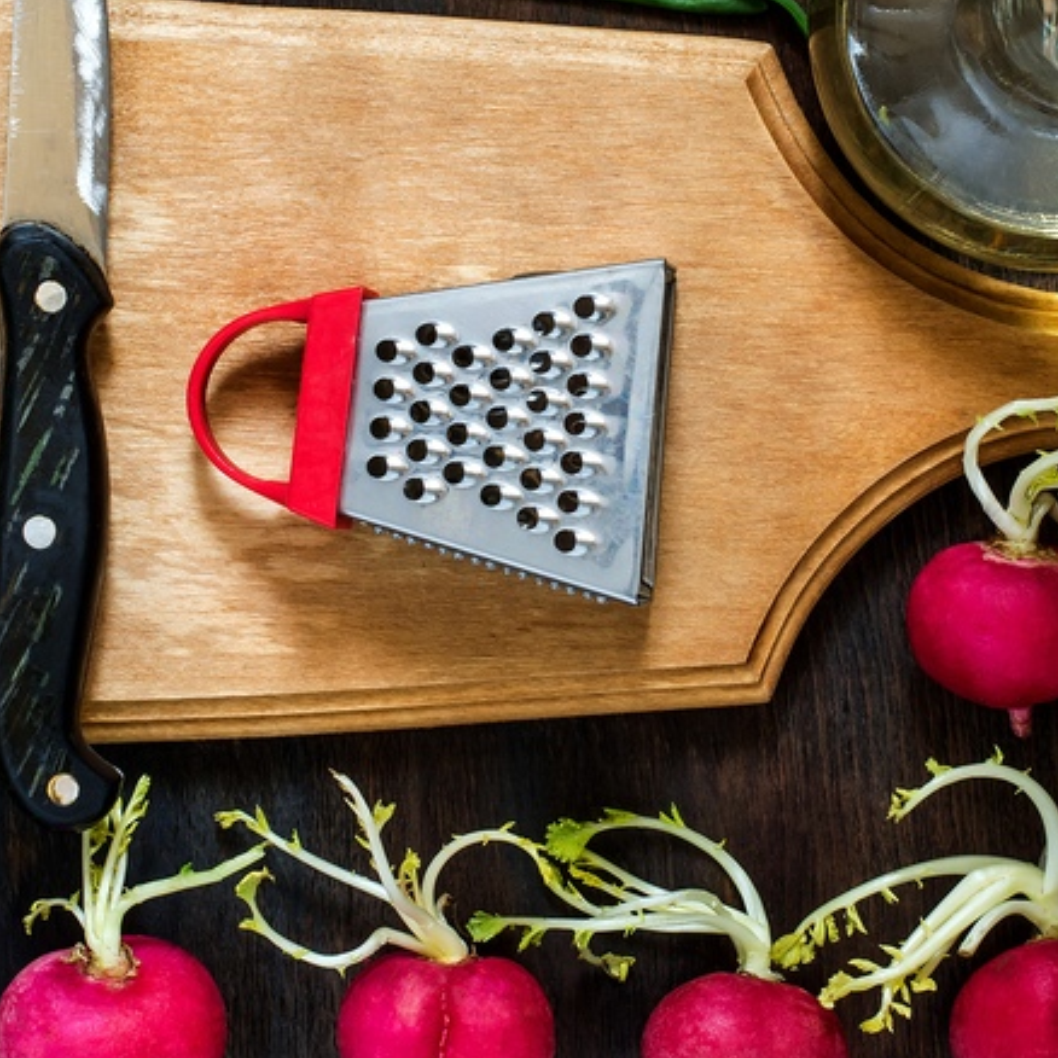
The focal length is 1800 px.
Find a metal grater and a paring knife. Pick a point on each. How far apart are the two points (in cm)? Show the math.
Metal grater: pixel (481, 421), depth ≈ 35.8 cm
Paring knife: pixel (51, 353), depth ≈ 35.1 cm
Difference in the image plane ≈ 8.5 cm
Depth difference = 35.8 − 35.1 = 0.7 cm
Straight-line distance = √(difference in the image plane² + depth difference²) = √(8.5² + 0.7²) = 8.5 cm
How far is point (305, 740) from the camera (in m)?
0.387
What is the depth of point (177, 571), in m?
0.369
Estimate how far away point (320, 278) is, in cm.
37.0
